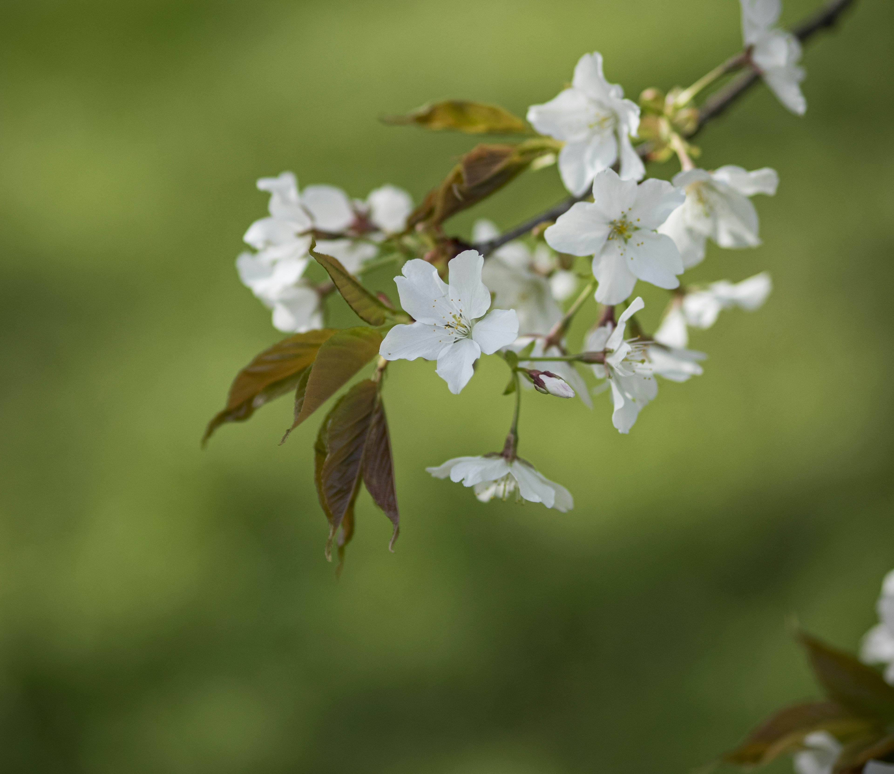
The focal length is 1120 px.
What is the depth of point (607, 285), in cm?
22.8
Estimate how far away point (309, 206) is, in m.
0.274
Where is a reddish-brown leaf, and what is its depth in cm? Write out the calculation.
Position in the image: (381, 469)
Opposite edges: (379, 395), (391, 549)
Size in pixels = √((391 − 379)² + (549 − 395)²) = 154 px
True size ≈ 3.1 cm
Distance = focal length × true size / size in pixels = 1120 × 3.1 / 154 = 22.5 cm
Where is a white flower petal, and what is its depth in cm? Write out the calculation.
Position in the image: (563, 115)
Opposite edges: (528, 121), (593, 112)
Size in pixels = √((593 − 528)² + (121 − 112)²) = 66 px
True size ≈ 1.4 cm
Distance = focal length × true size / size in pixels = 1120 × 1.4 / 66 = 23.8 cm
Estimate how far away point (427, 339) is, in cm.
22.1
